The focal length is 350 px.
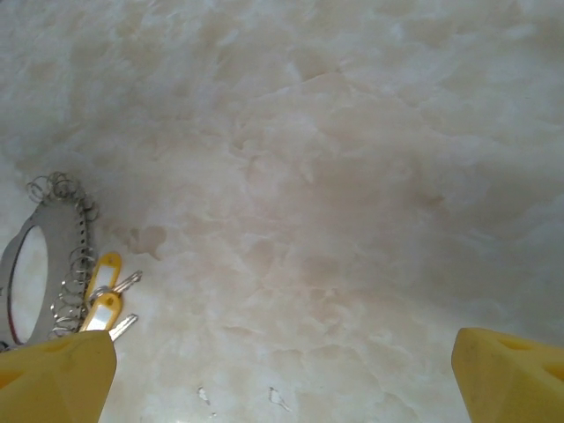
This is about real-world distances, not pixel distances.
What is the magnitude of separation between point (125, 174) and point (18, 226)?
0.143 meters

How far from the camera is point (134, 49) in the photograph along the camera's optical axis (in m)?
0.382

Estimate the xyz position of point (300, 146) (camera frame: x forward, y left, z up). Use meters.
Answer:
(0.261, -0.014, 0.051)

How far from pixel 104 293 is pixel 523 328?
29.0 cm

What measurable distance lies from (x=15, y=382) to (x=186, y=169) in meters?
0.243

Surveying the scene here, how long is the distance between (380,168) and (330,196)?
38 mm

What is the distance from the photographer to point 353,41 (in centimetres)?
27.4

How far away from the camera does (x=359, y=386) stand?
0.195 metres

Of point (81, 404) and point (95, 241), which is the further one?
point (95, 241)

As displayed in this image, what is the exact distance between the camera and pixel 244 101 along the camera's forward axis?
0.971ft

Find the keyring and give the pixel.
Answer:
(31, 273)

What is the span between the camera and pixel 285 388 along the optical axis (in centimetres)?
20.9

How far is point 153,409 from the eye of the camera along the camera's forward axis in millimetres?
236

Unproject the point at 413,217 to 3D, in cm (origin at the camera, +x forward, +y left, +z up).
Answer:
(21.4, -8.2, -0.1)

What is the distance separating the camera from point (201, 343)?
9.40 inches

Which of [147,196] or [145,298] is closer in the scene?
[145,298]

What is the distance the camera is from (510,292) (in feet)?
0.600

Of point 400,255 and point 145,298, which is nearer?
point 400,255
